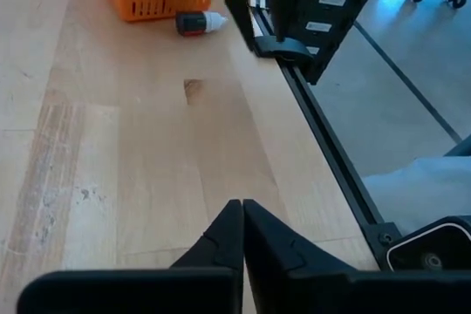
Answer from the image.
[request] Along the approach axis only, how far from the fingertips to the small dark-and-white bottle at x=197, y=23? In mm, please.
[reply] It's 184 mm.
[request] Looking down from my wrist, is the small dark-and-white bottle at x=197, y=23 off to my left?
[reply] yes
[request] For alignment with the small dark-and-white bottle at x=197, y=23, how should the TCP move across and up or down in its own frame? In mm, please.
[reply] Move the gripper 25 mm left and 85 mm up.
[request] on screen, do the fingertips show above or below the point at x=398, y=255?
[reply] The fingertips appear above the point at x=398, y=255 in the picture.
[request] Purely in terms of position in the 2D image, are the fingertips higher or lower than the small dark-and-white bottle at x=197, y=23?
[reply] The fingertips are lower in the 2D image.
